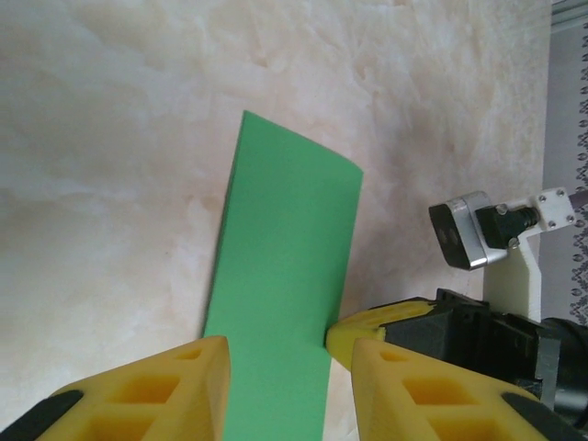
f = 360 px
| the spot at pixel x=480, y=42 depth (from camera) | 38.9 centimetres |
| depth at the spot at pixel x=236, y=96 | 17.0 centimetres |
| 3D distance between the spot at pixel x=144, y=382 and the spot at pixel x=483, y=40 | 46.6 centimetres |
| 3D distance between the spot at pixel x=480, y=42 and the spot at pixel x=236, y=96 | 34.9 centimetres |
